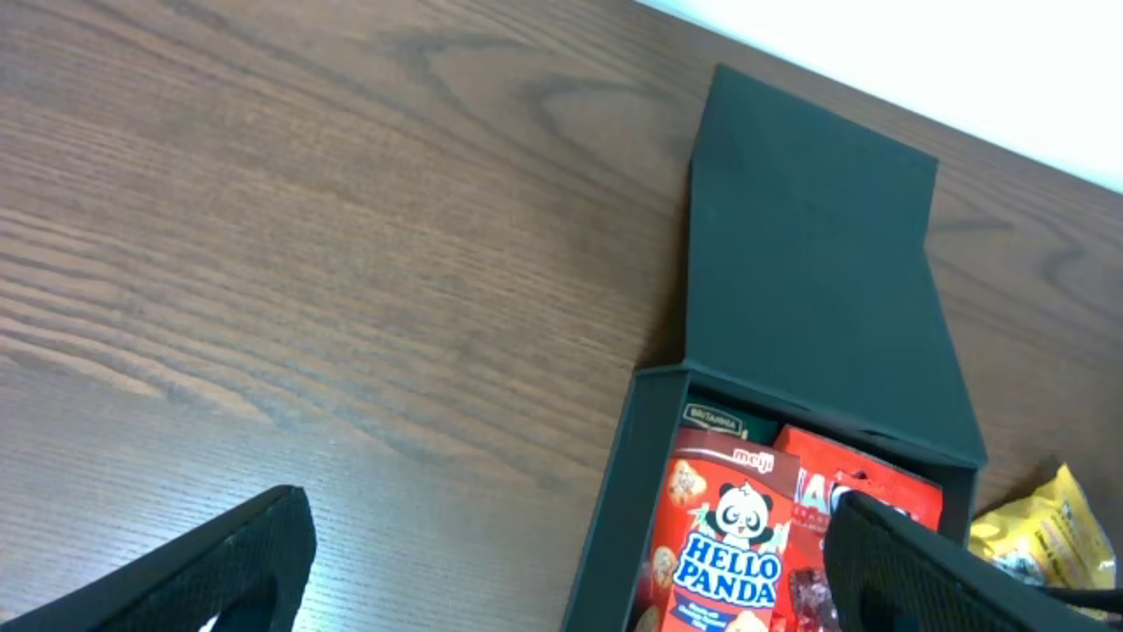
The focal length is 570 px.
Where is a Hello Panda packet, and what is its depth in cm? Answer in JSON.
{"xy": [711, 573], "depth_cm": 28.1}
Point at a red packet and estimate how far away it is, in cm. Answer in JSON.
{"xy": [839, 471], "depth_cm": 33.9}
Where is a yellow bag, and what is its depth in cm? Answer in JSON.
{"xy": [1039, 536], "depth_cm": 40.6}
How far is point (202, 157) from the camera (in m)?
0.342
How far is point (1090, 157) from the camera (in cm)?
47.7
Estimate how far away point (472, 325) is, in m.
0.363
